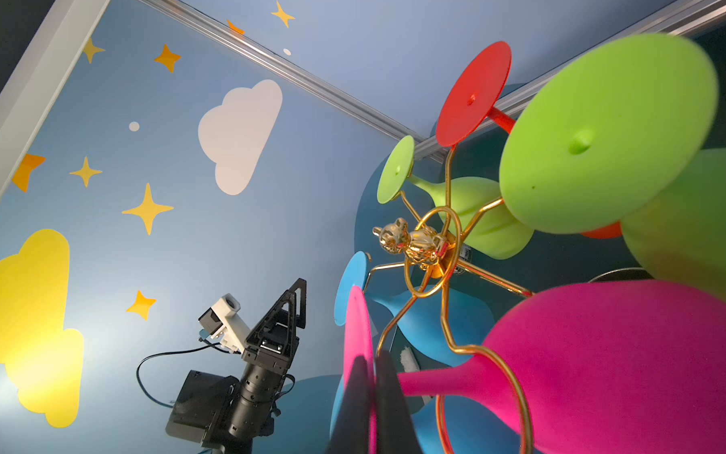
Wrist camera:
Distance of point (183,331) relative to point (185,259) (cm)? approx. 16.3 cm
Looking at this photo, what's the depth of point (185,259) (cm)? approx. 68.0 cm
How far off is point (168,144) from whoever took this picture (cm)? approx. 66.2 cm
